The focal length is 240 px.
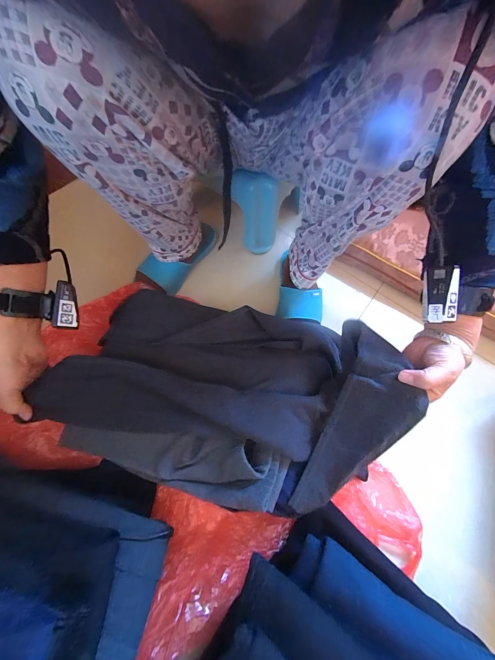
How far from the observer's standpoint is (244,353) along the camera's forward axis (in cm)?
37.5

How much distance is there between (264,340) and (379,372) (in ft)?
0.548

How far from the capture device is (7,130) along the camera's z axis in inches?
9.18

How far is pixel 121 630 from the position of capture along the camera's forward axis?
0.893ft

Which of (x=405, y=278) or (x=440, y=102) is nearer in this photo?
(x=440, y=102)

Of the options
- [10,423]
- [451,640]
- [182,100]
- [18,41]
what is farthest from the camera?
[10,423]

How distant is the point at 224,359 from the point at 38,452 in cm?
35.3

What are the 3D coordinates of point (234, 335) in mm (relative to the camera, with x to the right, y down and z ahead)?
(-20, 8, 388)

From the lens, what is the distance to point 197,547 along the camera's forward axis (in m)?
0.379

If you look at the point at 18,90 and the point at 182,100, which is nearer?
the point at 18,90

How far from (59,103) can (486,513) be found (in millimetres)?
813

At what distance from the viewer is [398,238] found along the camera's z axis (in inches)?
22.17

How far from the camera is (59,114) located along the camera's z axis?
197mm

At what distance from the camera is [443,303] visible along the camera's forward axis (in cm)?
28.4

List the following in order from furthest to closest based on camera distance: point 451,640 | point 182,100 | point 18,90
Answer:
1. point 451,640
2. point 182,100
3. point 18,90

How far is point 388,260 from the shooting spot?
555mm

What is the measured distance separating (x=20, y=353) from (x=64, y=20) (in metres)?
0.347

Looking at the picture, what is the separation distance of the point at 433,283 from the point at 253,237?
1.364ft

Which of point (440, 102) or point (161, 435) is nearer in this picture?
point (440, 102)

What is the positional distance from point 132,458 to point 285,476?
0.207 m

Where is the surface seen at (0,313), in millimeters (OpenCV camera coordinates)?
(-311, -21, 308)

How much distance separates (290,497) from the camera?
313mm

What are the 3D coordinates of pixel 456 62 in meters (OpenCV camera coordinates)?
(0.138, -0.177, 0.160)
